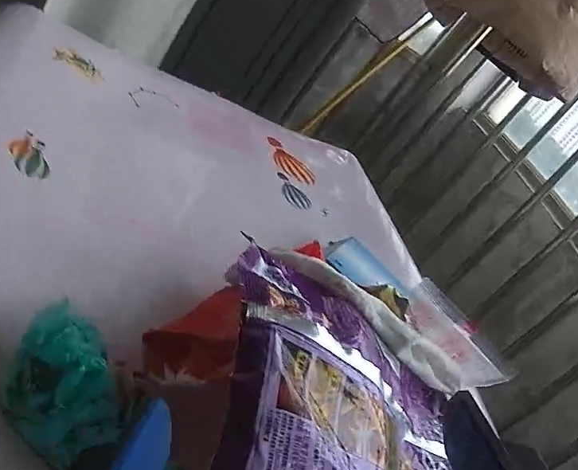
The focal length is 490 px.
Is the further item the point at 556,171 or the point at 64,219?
the point at 556,171

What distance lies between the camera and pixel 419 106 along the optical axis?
1731 millimetres

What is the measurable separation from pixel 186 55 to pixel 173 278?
0.82m

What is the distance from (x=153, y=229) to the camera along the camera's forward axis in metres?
0.38

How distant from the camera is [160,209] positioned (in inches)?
15.74

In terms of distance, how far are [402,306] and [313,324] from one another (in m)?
0.14

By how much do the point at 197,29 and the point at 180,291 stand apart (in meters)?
0.83

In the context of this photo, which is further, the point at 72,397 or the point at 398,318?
the point at 398,318

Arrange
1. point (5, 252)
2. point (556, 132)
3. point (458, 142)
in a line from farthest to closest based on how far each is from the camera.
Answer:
point (458, 142)
point (556, 132)
point (5, 252)

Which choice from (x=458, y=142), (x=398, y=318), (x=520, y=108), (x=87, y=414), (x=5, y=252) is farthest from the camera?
(x=458, y=142)

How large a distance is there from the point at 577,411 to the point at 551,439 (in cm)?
9.7

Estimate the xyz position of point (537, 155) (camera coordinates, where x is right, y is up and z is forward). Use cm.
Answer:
(68.4, 23.2, 122.2)

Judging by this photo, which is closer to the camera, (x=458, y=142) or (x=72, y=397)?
(x=72, y=397)

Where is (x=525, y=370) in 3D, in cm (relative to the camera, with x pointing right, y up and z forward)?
(60.6, -33.7, 111.3)

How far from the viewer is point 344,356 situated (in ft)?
0.72

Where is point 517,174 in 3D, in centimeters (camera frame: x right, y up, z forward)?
(63.5, 18.1, 126.2)

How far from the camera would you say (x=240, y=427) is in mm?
170

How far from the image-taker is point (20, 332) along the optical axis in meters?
0.24

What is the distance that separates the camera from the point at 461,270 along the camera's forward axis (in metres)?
1.31

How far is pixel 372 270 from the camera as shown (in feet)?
1.52

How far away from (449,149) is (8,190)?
145.8 cm

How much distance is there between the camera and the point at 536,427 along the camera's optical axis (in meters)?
1.04

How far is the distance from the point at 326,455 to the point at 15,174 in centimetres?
29.4
